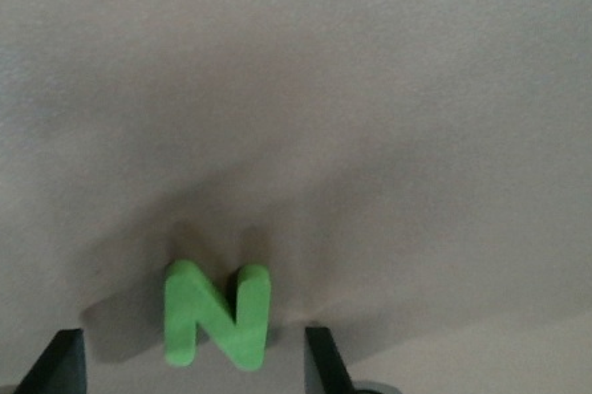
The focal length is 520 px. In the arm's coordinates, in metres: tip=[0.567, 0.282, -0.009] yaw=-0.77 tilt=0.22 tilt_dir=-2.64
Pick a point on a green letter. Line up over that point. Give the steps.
Green letter: at (195, 304)
Where the gripper would land: (193, 348)
Error right in the picture ≈ 0.003 m
Error up in the picture ≈ 0.028 m
Picture right, in the arm's axes = (cos(yaw), sin(yaw)) = (cos(-0.77), sin(-0.77)) = (0.718, -0.696)
Picture up, in the arm's axes = (-sin(yaw), cos(yaw)) = (0.696, 0.718)
Move = error right × picture right + error up × picture up = 0.003 × (0.718, -0.696) + 0.028 × (0.696, 0.718) = (0.022, 0.018) m
Target = tip + move = (0.567, 0.282) + (0.022, 0.018) = (0.589, 0.300) m
Length of the move = √(0.022² + 0.018²) = 0.028 m
Lined up to begin with (within 0.02 m)? 0.028 ≥ 0.02, so no
